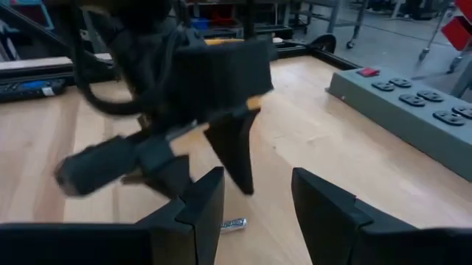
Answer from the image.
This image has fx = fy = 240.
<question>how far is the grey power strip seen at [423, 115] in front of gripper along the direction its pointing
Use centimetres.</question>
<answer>21.0 cm</answer>
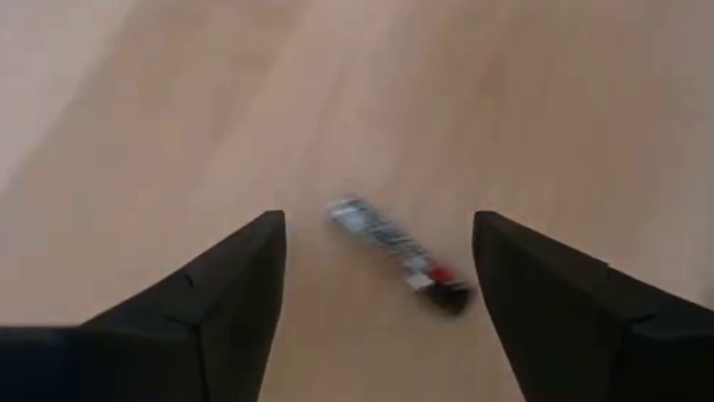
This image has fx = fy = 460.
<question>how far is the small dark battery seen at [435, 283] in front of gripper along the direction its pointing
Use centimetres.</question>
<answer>0.7 cm</answer>
